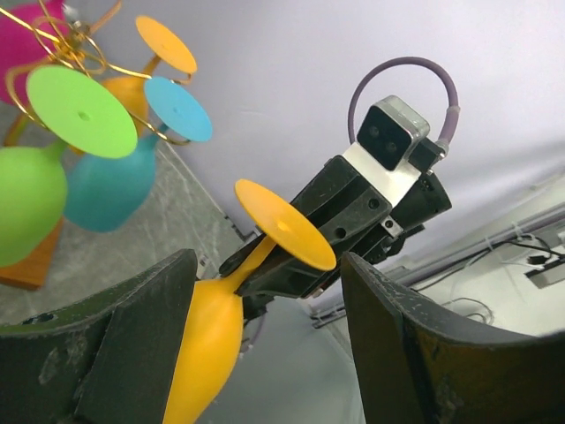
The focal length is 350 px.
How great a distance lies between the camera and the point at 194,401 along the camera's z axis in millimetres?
208

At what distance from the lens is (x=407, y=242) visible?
87.6 cm

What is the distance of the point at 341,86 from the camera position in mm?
757

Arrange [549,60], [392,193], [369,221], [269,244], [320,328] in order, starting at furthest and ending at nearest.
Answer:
[320,328], [549,60], [392,193], [369,221], [269,244]

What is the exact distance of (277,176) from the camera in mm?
867

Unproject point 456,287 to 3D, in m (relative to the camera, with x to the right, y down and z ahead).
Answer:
(0.459, 0.191, 0.898)

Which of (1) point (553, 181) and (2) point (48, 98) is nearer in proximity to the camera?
(2) point (48, 98)

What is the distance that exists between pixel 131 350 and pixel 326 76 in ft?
2.489

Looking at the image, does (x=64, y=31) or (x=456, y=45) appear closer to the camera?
(x=64, y=31)

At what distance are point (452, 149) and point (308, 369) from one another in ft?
2.009

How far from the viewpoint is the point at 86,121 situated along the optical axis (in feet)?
0.772

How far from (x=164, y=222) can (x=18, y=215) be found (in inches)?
17.93

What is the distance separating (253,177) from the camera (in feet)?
2.904

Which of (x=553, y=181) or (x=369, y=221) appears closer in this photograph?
(x=369, y=221)

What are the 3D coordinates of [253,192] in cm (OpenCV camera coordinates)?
(-1.6, -1.3, 20.2)

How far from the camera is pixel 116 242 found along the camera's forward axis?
60.3 centimetres

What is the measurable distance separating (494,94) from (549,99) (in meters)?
0.106

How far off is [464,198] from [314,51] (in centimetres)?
47.8

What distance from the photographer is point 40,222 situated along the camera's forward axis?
28.0 centimetres

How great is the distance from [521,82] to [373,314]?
80.5 cm

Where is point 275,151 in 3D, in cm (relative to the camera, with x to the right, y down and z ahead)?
(-1.4, -15.3, 84.5)

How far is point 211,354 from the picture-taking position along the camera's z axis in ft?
0.668

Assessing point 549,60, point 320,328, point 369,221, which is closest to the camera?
point 369,221
